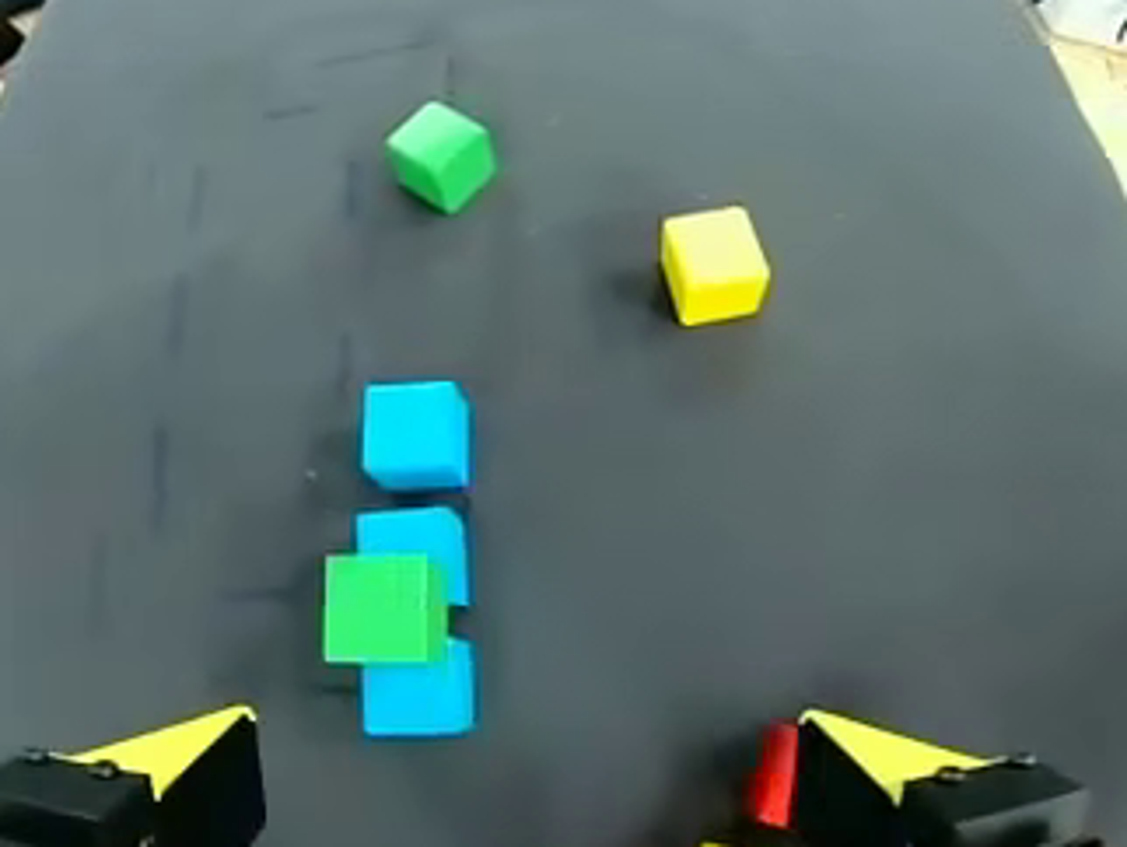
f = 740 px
In camera coordinates, the small green cube near column 386, row 596 has a depth of 196 mm.
The physical width of the blue cube near column 414, row 421 comes out to 35 mm.
